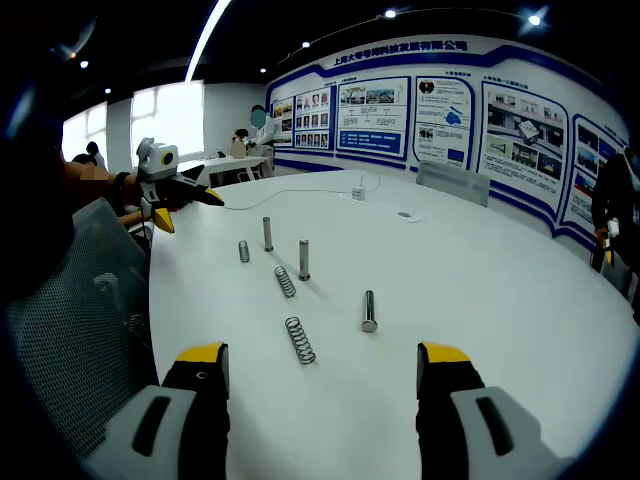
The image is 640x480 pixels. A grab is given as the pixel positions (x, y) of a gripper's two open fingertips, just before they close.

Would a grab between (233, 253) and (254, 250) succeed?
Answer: Yes

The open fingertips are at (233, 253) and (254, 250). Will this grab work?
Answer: Yes

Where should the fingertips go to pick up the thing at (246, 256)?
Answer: [[233, 254], [254, 251]]

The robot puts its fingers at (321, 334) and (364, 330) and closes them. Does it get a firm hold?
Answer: No

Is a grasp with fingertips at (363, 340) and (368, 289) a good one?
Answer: Yes

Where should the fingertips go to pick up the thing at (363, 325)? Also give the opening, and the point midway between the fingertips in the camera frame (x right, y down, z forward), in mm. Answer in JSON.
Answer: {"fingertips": [[352, 311], [382, 311]], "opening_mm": 35, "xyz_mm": [50, 74, 230]}

